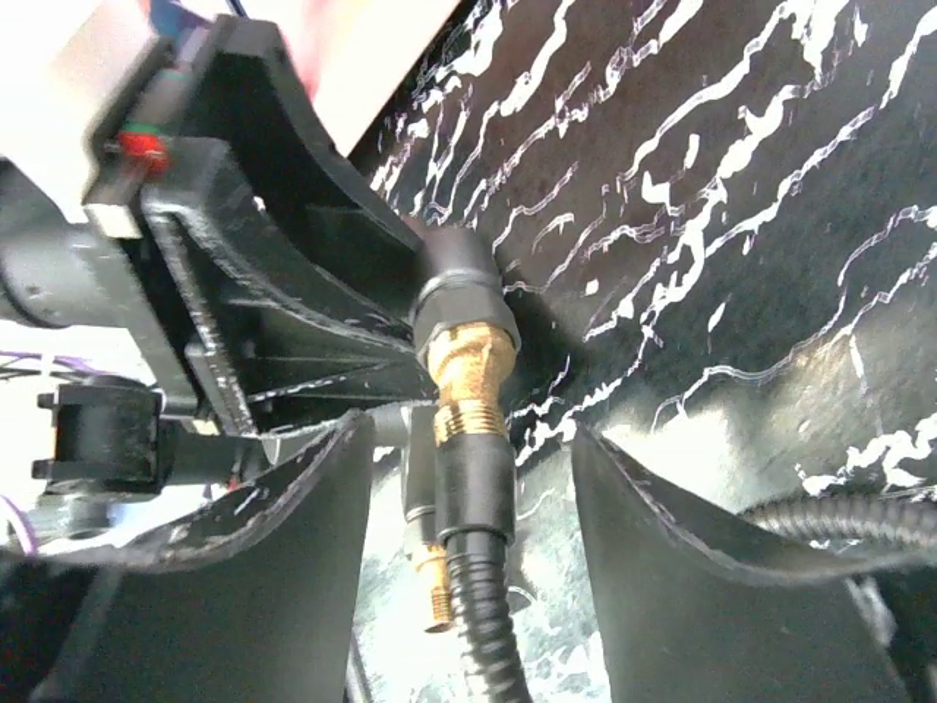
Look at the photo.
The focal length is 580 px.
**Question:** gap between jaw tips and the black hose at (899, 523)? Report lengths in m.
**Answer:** 0.132

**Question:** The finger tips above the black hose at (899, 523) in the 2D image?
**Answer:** yes

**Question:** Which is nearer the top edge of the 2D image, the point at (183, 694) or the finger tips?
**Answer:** the finger tips

